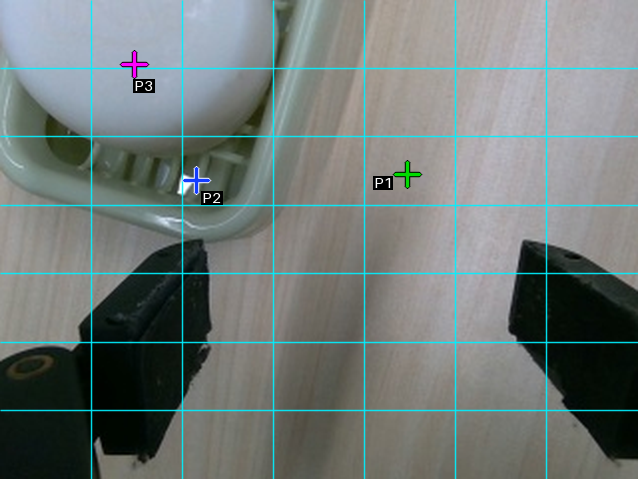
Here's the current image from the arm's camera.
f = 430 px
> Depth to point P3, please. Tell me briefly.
Its depth is about 3.9 in.
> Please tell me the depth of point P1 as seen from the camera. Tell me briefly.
Point P1 sits about 6.0 in away.
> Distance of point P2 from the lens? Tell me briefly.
That's 5.5 in.
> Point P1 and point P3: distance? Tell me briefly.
I'd say 3.6 in.
